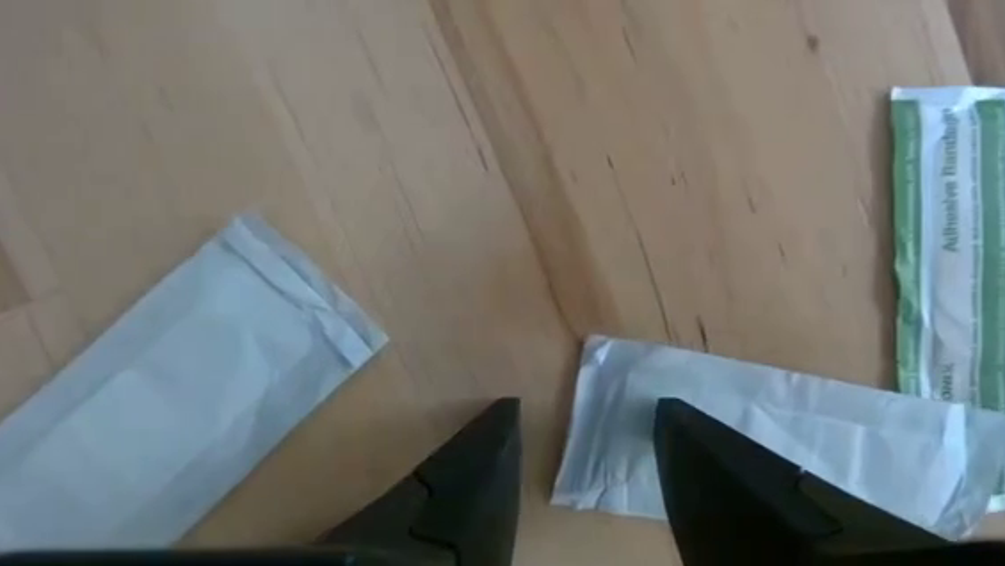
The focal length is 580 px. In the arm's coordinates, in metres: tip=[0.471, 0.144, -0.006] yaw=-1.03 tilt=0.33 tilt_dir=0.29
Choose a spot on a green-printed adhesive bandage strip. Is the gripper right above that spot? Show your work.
Green-printed adhesive bandage strip: pixel (973, 241)
Spot straight below the gripper: (596, 418)
Error right in the picture ≈ 0.072 m
Error up in the picture ≈ 0.035 m
Picture right, in the arm's axes = (cos(yaw), sin(yaw)) = (cos(-1.03), sin(-1.03)) = (0.515, -0.857)
Picture up, in the arm's axes = (-sin(yaw), cos(yaw)) = (0.857, 0.515)
Move = error right × picture right + error up × picture up = 0.072 × (0.515, -0.857) + 0.035 × (0.857, 0.515) = (0.067, -0.044) m
Goal = tip + move = (0.471, 0.144) + (0.067, -0.044) = (0.538, 0.100) m
Length of the move = √(0.067² + (-0.044)²) = 0.080 m
Lined up (within 0.02 m)? 0.080 ≥ 0.02, so no
